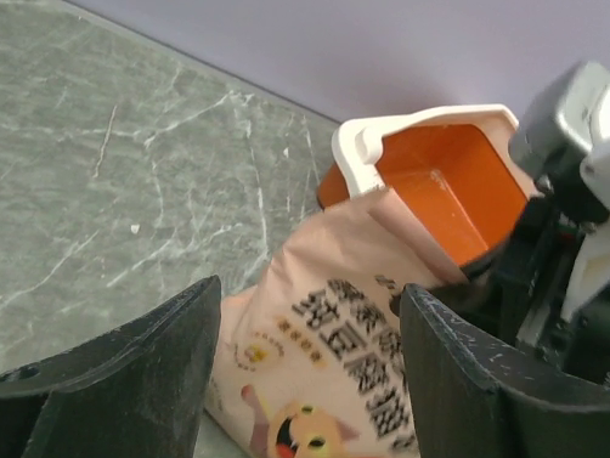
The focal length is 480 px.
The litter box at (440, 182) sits 33 inches from the camera.
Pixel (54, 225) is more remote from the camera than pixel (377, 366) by 5 inches.
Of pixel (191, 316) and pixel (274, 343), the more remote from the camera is pixel (274, 343).
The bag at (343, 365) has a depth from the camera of 13 inches.
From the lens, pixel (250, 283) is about 21 inches away.
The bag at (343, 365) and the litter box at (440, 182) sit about 22 inches from each other.
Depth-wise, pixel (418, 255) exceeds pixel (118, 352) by 7 inches.
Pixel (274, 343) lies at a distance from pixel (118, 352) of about 10 inches.
